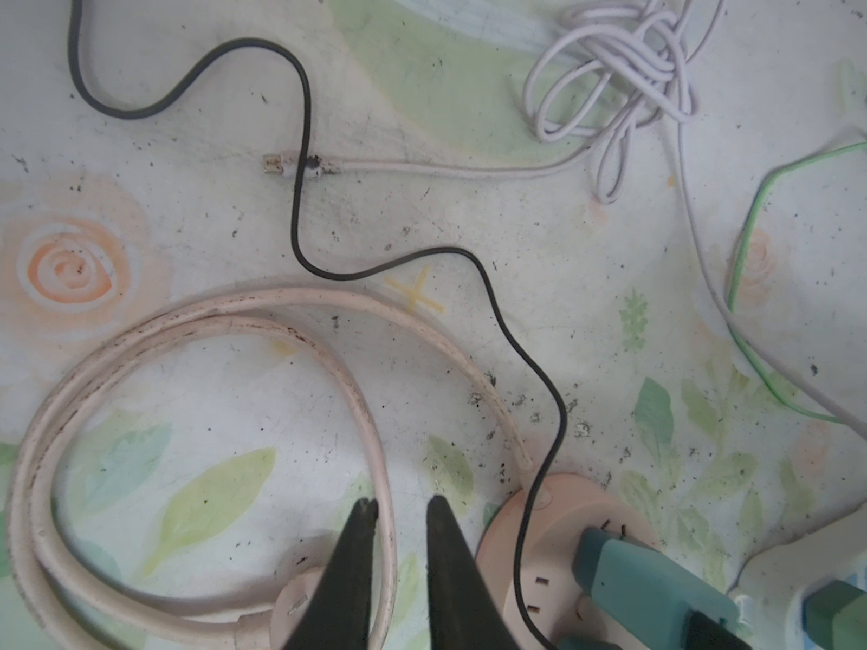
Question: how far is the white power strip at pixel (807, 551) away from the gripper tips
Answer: About 34.7 cm

